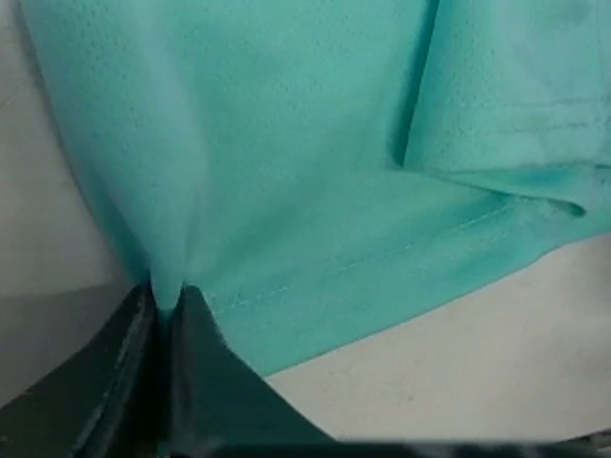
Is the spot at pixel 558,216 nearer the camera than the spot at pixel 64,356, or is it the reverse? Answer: the spot at pixel 64,356
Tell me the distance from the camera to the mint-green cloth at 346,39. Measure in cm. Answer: ~15.7 cm
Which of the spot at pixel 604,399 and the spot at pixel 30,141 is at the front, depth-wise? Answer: the spot at pixel 30,141
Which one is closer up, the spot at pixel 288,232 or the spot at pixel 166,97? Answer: the spot at pixel 166,97
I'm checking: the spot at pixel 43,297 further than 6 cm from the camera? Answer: yes
